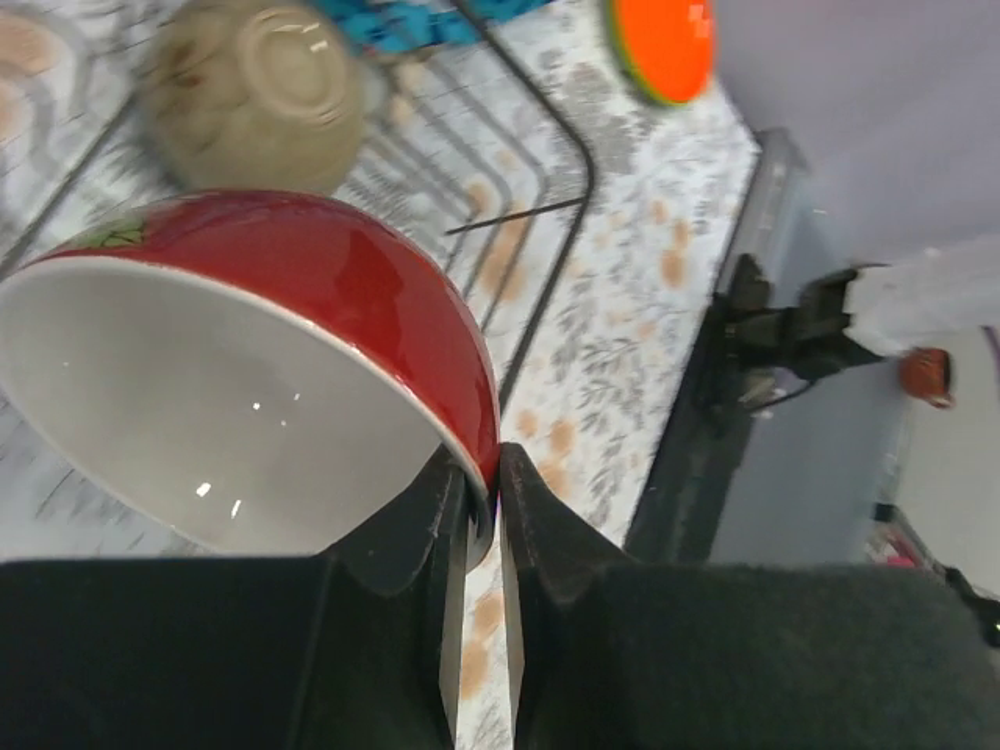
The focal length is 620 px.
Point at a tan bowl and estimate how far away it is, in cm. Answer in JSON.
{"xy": [252, 102], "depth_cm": 26.7}
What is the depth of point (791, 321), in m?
0.589
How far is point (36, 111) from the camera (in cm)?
28.6
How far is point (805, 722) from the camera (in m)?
0.029
